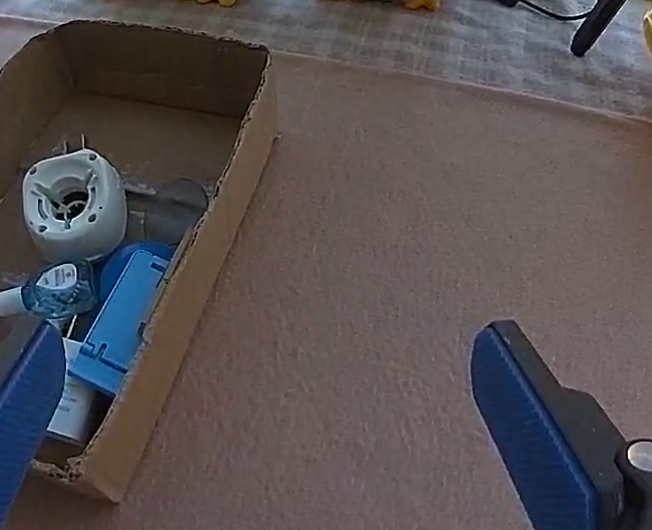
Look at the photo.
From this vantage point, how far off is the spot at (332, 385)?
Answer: About 0.299m.
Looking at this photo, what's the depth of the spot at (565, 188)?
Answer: About 0.364m.
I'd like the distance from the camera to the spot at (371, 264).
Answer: About 0.337m.
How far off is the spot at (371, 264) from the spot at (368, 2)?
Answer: About 0.252m.
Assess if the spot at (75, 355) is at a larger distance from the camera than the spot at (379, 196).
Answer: No.
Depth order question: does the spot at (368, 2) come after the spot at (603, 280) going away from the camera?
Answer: Yes.
